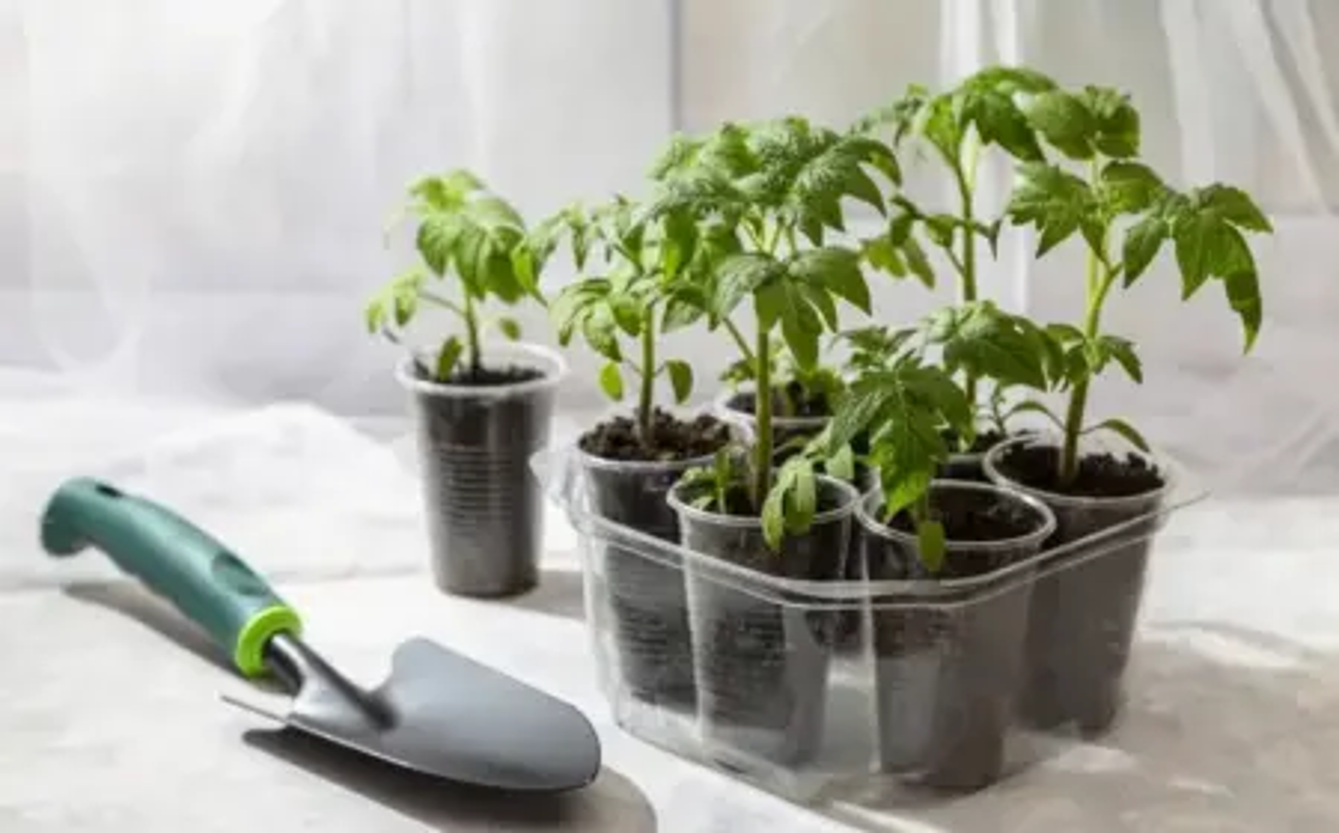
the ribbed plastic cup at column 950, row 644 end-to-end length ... 107 millimeters.
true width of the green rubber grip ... 30 millimeters.
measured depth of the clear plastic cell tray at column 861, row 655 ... 1099 millimeters.
